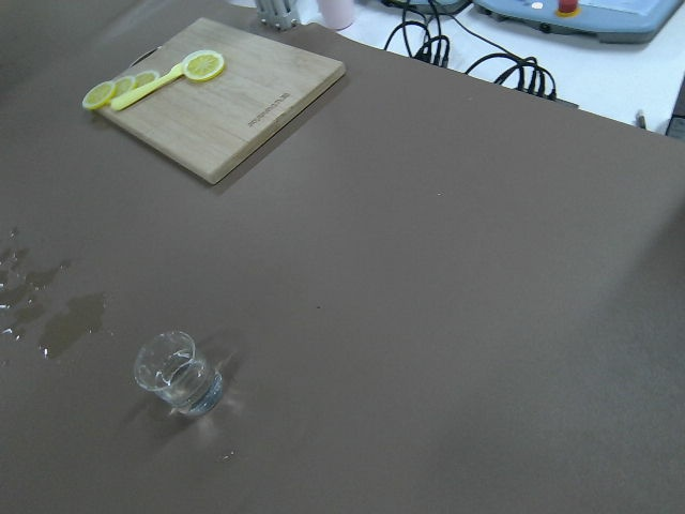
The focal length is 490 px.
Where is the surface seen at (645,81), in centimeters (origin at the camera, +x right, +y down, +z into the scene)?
(40.6, -23.3, 66.3)

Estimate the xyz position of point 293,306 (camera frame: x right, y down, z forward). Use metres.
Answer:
(-0.046, 0.047, 0.457)

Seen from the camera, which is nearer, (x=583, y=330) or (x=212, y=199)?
(x=583, y=330)

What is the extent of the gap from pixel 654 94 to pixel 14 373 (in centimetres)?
81.4

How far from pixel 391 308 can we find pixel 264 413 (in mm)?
137

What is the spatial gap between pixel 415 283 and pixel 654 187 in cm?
23.3

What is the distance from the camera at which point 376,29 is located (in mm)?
906

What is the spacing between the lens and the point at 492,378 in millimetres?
376

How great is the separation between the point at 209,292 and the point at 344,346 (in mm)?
155

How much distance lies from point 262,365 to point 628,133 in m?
0.419

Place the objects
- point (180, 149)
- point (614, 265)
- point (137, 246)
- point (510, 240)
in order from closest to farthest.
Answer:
point (614, 265), point (510, 240), point (137, 246), point (180, 149)

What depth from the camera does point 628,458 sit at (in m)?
0.325

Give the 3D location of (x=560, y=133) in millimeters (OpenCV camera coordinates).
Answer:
(224, -126, 512)

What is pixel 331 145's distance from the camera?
0.580m

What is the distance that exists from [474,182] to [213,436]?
0.337 m

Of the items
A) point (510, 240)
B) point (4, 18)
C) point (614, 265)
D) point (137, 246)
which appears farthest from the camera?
point (4, 18)

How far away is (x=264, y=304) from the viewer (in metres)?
0.466

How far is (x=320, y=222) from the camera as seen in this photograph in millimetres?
512

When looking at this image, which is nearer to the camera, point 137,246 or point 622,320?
point 622,320

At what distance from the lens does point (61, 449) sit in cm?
42.0

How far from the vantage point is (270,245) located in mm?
508

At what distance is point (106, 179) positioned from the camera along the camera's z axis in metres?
0.639

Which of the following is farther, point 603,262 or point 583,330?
point 603,262
